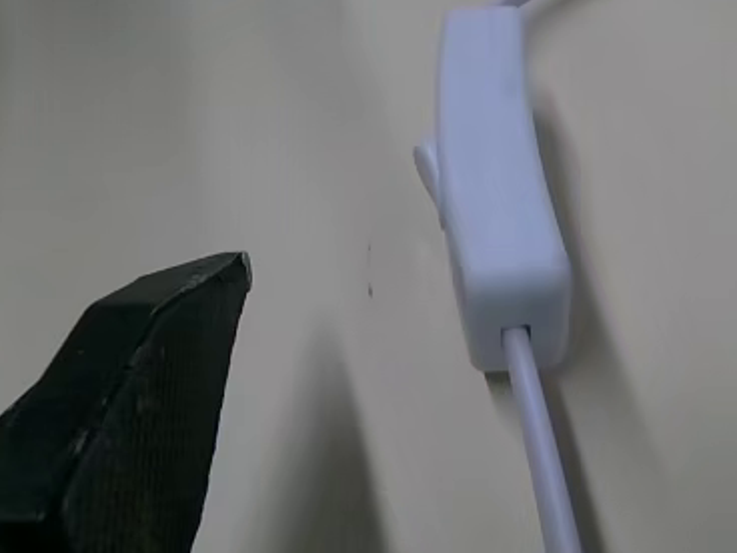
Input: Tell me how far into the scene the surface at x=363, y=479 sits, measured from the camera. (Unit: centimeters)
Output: Roughly 11.8 cm.
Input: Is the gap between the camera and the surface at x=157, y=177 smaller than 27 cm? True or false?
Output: True.
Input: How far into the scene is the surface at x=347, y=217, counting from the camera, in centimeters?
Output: I'd estimate 14.2 cm.
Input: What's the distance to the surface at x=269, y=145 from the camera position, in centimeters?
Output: I'd estimate 15.5 cm.
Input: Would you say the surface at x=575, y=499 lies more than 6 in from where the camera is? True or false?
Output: False.
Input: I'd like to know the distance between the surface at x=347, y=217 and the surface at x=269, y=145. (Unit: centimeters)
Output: About 2.5 cm apart.
